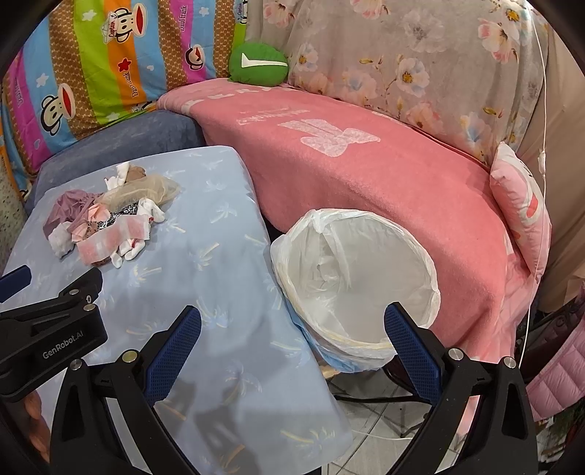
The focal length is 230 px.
What's the camera's distance to the point at 251,343?
22.7 cm.
Tell me the distance from the viewpoint to the point at 250,163.
57.9 cm.
What's the depth to the point at 213,222?
34.3 cm.
How far away does the point at 391,193 sit from the point where this was shot?
40.4 cm.
